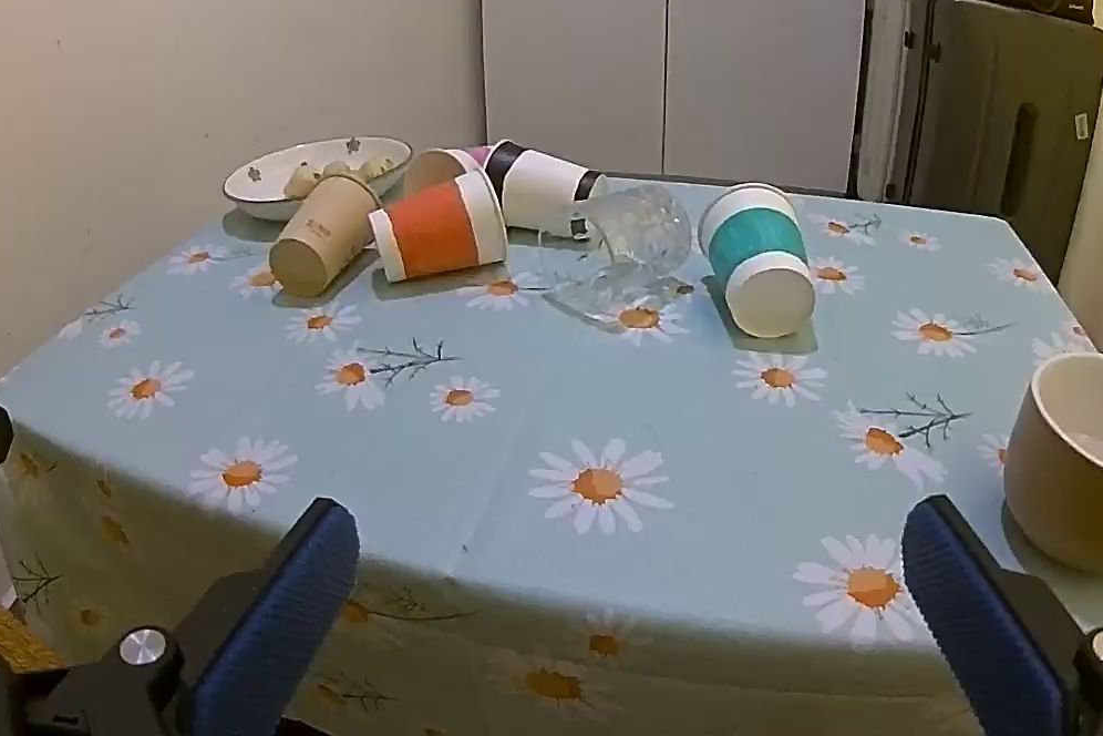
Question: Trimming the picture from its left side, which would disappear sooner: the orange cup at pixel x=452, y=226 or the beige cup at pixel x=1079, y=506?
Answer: the orange cup

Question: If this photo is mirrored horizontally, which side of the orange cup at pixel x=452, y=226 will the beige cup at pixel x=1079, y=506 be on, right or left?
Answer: left

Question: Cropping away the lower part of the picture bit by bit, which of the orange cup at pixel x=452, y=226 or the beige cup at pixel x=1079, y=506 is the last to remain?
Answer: the orange cup

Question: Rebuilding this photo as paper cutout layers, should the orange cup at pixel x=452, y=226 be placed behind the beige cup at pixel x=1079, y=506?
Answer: yes

